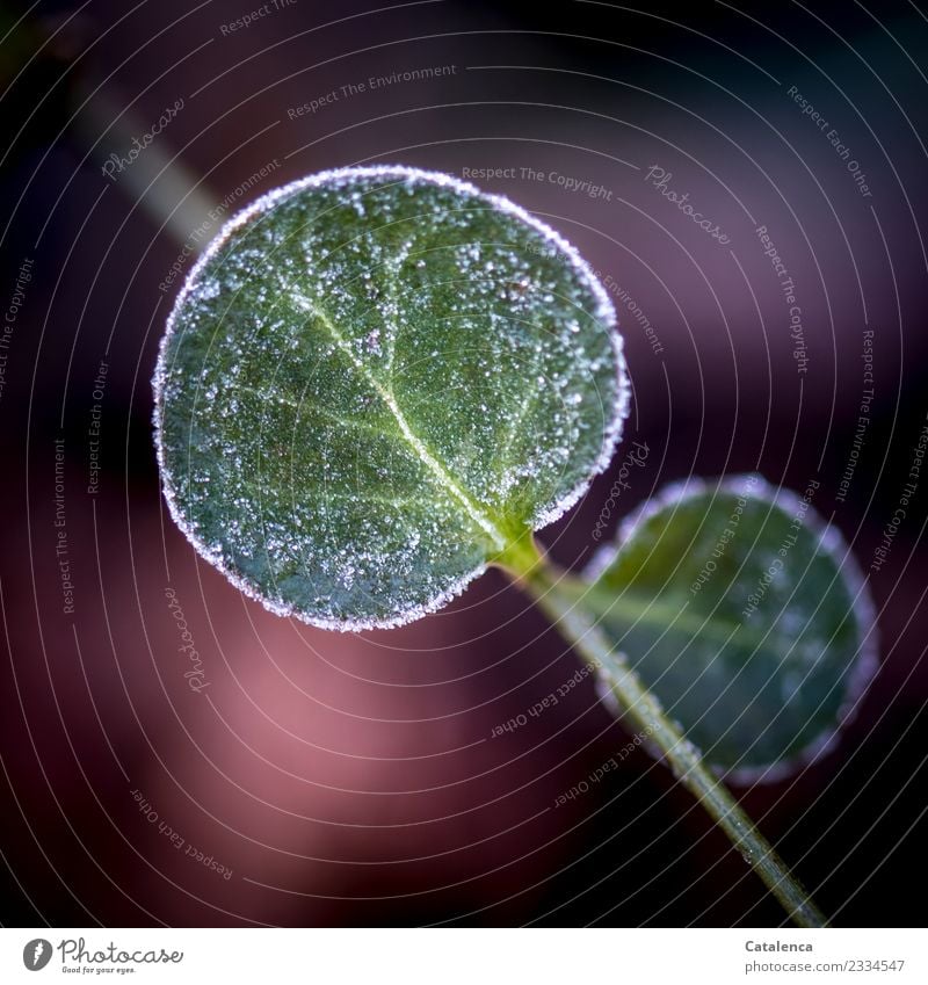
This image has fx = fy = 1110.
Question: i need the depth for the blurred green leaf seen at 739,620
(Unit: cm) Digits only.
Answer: 4.8

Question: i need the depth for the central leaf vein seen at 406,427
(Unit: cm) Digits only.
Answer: 4.3

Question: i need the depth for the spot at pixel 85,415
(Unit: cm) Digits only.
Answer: 4.7

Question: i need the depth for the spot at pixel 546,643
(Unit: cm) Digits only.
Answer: 4.8

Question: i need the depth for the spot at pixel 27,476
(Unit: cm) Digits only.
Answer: 4.8

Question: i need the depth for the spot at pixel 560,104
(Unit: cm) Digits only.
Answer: 4.8

